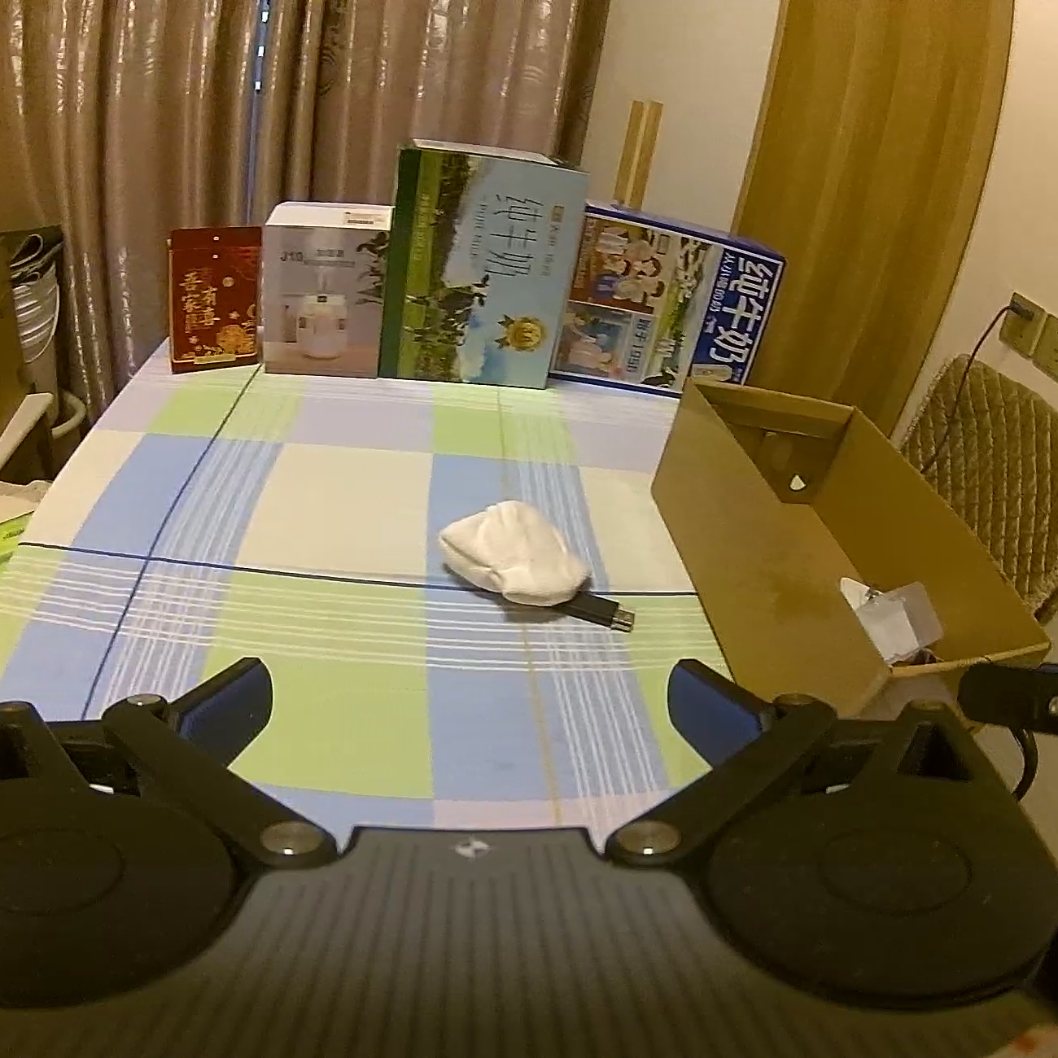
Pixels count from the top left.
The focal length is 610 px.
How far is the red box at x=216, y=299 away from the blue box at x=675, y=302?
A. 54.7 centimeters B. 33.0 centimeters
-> A
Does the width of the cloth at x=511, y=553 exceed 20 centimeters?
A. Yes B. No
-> B
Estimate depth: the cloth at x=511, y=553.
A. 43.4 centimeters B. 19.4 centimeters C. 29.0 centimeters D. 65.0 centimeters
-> A
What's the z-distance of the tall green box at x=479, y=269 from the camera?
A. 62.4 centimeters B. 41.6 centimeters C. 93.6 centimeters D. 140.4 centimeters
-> A
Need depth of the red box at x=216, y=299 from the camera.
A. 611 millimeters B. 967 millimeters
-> A
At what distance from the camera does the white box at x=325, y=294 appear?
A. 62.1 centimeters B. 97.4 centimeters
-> A
